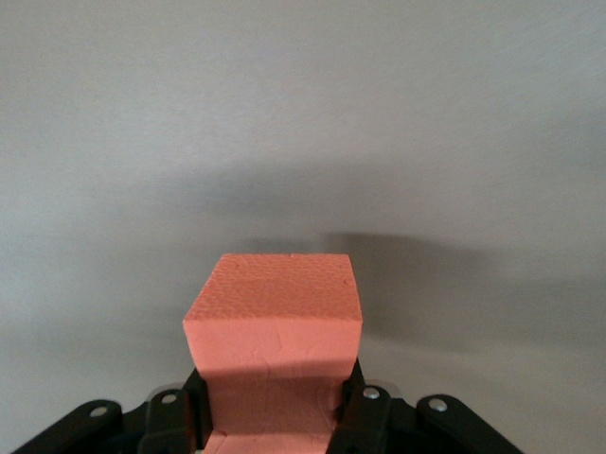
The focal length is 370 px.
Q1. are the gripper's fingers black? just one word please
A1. yes

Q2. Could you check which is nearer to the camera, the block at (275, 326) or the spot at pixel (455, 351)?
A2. The block at (275, 326)

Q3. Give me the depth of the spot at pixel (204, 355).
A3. ~4.9 in

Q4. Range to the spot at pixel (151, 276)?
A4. ~10.3 in

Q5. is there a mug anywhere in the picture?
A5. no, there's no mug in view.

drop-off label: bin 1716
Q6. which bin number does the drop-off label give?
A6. the label says bin 1716.

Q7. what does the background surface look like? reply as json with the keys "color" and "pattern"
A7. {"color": "grey", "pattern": "plain"}

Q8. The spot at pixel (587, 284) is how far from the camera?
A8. ~7.7 in

